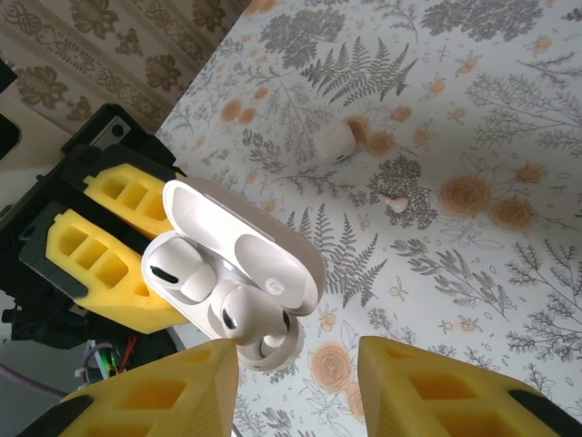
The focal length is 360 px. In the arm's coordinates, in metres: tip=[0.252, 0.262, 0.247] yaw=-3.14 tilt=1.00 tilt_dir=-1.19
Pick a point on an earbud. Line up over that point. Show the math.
Earbud: pixel (176, 264)
Spot straight below the gripper: (446, 377)
Gap right in the picture ≈ -0.032 m
Gap up in the picture ≈ 0.025 m
Picture right, in the arm's axes = (cos(yaw), sin(yaw)) = (cos(-3.14), sin(-3.14)) = (-1.000, -0.002)
Picture up, in the arm's axes = (-sin(yaw), cos(yaw)) = (0.002, -1.000)
Move = gap right × picture right + gap up × picture up = -0.032 × (-1.000, -0.002) + 0.025 × (0.002, -1.000) = (0.032, -0.025) m
New position = tip + move = (0.252, 0.262) + (0.032, -0.025) = (0.284, 0.237) m
Distance to move = √(0.032² + (-0.025)²) = 0.041 m
Lined up to begin with (within 0.02 m)? 0.041 ≥ 0.02, so no
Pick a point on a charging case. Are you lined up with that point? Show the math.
Charging case: pixel (249, 248)
Spot straight below the gripper: (446, 377)
Gap right in the picture ≈ -0.008 m
Gap up in the picture ≈ 0.027 m
Picture right, in the arm's axes = (cos(yaw), sin(yaw)) = (cos(-3.14), sin(-3.14)) = (-1.000, -0.002)
Picture up, in the arm's axes = (-sin(yaw), cos(yaw)) = (0.002, -1.000)
Move = gap right × picture right + gap up × picture up = -0.008 × (-1.000, -0.002) + 0.027 × (0.002, -1.000) = (0.008, -0.027) m
New position = tip + move = (0.252, 0.262) + (0.008, -0.027) = (0.260, 0.235) m
Distance to move = √(0.008² + (-0.027)²) = 0.028 m
Lined up (within 0.02 m)? 0.028 ≥ 0.02, so no
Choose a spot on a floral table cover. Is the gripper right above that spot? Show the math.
Floral table cover: pixel (456, 93)
Spot straight below the gripper: (446, 377)
Gap right in the picture ≈ 0.061 m
Gap up in the picture ≈ 0.258 m
Picture right, in the arm's axes = (cos(yaw), sin(yaw)) = (cos(-3.14), sin(-3.14)) = (-1.000, -0.002)
Picture up, in the arm's axes = (-sin(yaw), cos(yaw)) = (0.002, -1.000)
Move = gap right × picture right + gap up × picture up = 0.061 × (-1.000, -0.002) + 0.258 × (0.002, -1.000) = (-0.060, -0.258) m
New position = tip + move = (0.252, 0.262) + (-0.060, -0.258) = (0.192, 0.004) m
Distance to move = √((-0.060)² + (-0.258)²) = 0.265 m
Lined up (within 0.02 m)? 0.265 ≥ 0.02, so no
